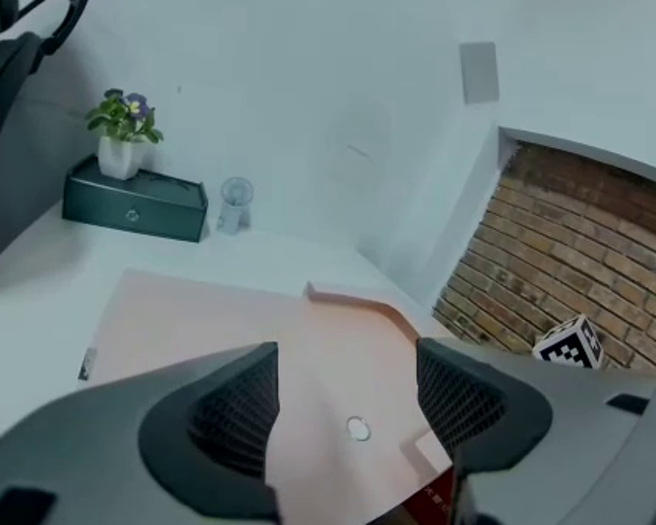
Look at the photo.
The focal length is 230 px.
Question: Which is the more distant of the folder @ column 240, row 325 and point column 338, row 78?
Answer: point column 338, row 78

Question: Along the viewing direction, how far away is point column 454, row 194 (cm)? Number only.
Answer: 71.8

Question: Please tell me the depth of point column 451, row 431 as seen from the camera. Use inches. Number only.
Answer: 2.7

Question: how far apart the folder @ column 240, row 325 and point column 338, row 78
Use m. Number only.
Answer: 0.582

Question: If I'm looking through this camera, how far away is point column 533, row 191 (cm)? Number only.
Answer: 64.2

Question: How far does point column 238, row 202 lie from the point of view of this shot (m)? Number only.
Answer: 0.475

